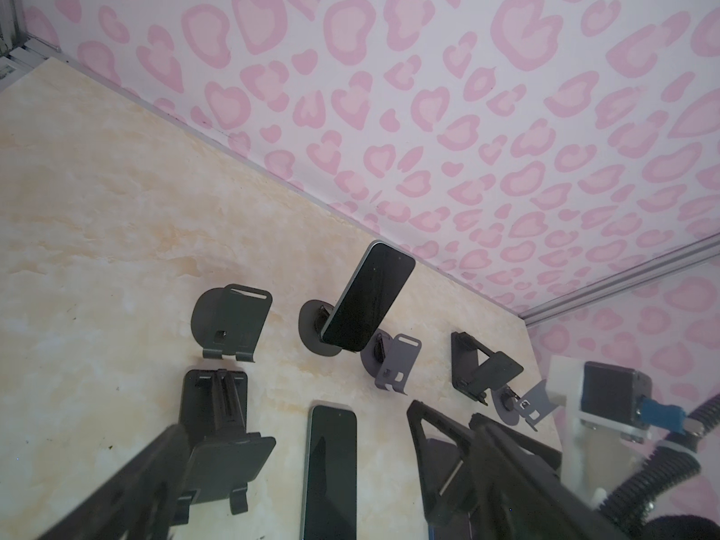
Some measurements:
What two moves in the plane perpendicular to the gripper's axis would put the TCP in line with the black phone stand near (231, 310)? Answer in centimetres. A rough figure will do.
Left: 10 centimeters / down: 10 centimeters.
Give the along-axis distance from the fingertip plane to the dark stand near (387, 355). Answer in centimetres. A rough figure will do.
29 centimeters.
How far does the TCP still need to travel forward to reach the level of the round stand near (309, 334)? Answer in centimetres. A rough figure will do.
30 centimeters.
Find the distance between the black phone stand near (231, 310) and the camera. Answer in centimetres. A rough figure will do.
33 centimeters.
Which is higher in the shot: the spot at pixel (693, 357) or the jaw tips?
The spot at pixel (693, 357).
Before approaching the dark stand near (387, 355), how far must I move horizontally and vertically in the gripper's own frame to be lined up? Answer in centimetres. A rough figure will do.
Right: 9 centimeters / down: 22 centimeters.
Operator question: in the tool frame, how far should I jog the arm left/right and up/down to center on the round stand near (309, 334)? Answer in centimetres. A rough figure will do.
Left: 2 centimeters / down: 19 centimeters.
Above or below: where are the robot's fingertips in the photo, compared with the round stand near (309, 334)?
Below.
